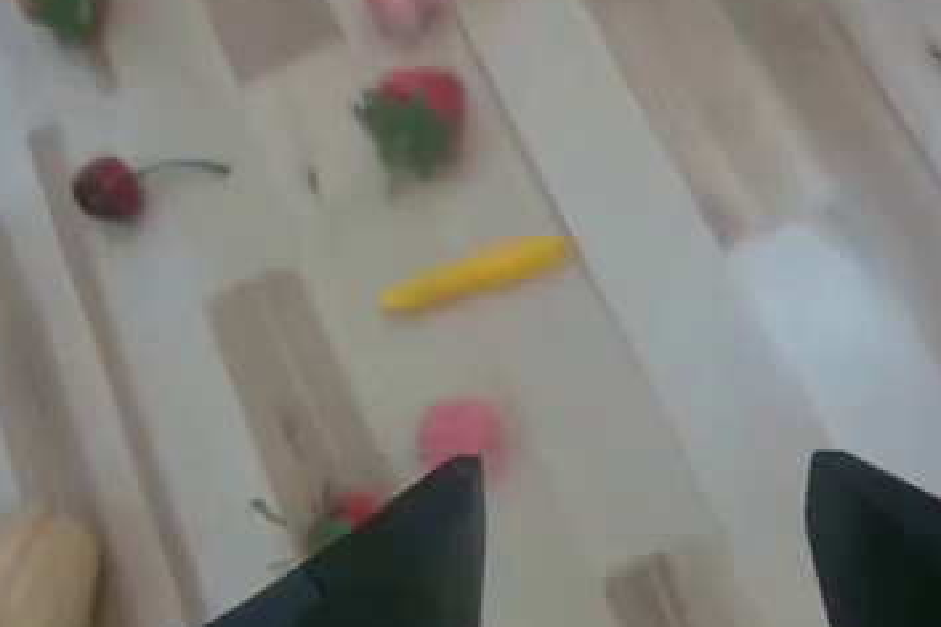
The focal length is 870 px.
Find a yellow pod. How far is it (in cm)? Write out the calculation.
Location: (506, 264)
Edges: (383, 297), (573, 245)
Size in pixels = sqrt((573 - 383)**2 + (297 - 245)**2) = 197 px
Actual size ~ 6.9 cm
Depth = focal length * actual size / size in pixels = 870 * 6.9 / 197 = 30.5 cm
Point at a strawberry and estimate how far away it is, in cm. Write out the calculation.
Location: (413, 107)
Edges: (375, 143), (463, 93)
Size in pixels = sqrt((463 - 375)**2 + (143 - 93)**2) = 101 px
Actual size ~ 3.5 cm
Depth = focal length * actual size / size in pixels = 870 * 3.5 / 101 = 30.1 cm
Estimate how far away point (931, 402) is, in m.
0.283
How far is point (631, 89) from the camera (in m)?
0.320
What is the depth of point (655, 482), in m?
0.287
